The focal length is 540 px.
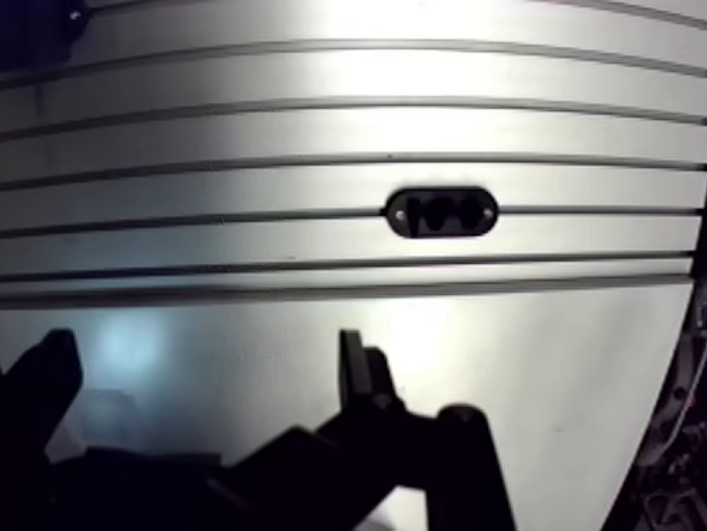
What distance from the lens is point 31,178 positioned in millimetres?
444

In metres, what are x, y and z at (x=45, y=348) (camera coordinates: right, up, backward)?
(-0.090, -0.024, -0.139)

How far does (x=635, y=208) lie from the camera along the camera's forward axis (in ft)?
1.652

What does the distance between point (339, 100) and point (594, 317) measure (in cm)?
34.3

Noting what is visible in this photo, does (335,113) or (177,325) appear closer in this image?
(335,113)

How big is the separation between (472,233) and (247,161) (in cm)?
21.0

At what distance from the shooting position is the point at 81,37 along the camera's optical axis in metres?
0.397

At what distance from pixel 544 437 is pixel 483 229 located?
0.290 m

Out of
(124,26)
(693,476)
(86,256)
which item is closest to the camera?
(124,26)

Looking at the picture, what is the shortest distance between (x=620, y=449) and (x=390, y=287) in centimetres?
40.5

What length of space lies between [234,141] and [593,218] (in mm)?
350

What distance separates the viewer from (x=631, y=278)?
20.89 inches

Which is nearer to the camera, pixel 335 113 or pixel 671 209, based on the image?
pixel 335 113

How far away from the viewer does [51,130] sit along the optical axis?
0.432 m

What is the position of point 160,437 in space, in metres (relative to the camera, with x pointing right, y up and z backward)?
(-0.220, -0.198, -0.571)

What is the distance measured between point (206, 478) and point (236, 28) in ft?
1.318

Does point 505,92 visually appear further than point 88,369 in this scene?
No

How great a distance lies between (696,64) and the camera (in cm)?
43.8

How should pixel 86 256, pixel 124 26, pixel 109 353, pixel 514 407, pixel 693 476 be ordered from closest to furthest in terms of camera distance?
pixel 124 26 < pixel 86 256 < pixel 109 353 < pixel 514 407 < pixel 693 476

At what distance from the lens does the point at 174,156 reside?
0.451 metres

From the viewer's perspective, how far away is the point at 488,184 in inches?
18.97

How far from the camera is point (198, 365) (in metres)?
0.532

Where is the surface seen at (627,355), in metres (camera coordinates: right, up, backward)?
(0.318, -0.100, -0.561)
